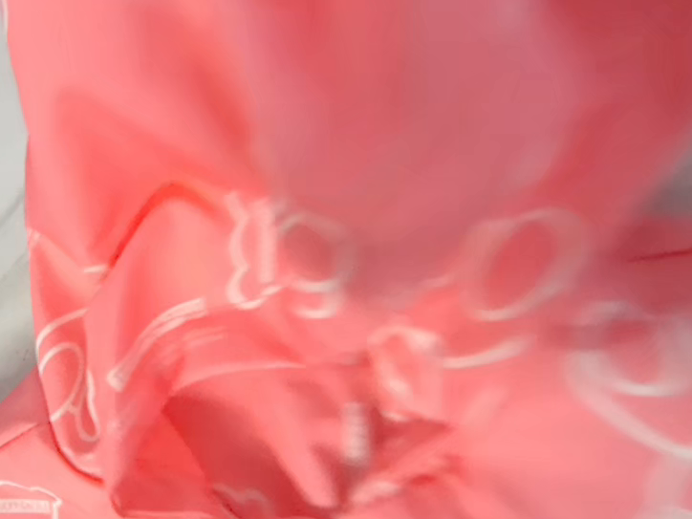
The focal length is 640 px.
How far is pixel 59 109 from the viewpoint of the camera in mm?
148

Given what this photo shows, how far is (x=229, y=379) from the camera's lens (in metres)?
0.18

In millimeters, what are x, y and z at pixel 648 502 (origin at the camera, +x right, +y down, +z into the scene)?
(61, 49, 162)

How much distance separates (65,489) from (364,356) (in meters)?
0.11

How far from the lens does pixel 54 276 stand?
0.585 ft

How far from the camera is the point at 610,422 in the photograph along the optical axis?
6.48 inches

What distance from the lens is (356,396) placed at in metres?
0.18

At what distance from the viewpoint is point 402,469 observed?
6.97 inches

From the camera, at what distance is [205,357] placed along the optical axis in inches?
6.92

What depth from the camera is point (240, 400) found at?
0.18 metres

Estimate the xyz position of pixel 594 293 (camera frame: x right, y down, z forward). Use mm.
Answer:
(52, 8, 167)

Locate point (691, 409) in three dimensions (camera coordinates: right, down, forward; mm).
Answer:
(68, 30, 161)

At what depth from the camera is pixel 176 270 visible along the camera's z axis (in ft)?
0.55

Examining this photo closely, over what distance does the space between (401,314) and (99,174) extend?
82 millimetres
